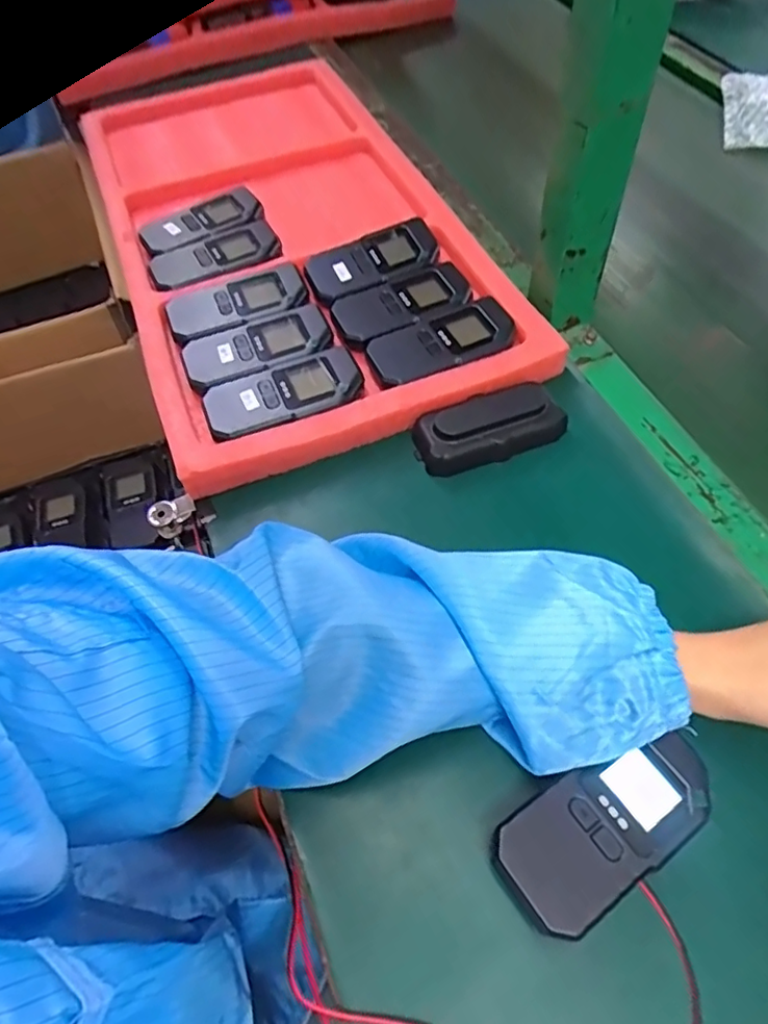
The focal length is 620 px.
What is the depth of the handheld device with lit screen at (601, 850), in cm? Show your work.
Edge pixels: (517, 903), (692, 748)
Actual size ≈ 11.4 cm
Size in the image = √((692 - 517)² + (903 - 748)²) = 234 px
Depth = focal length × actual size / size in the image = 620 × 11.4 / 234 = 30.2 cm
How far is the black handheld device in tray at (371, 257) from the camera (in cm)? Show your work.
Edge pixels: (311, 286), (433, 235)
Actual size ≈ 11.6 cm
Size in the image = √((433 - 311)² + (286 - 235)²) = 132 px
Depth = focal length × actual size / size in the image = 620 × 11.6 / 132 = 54.5 cm
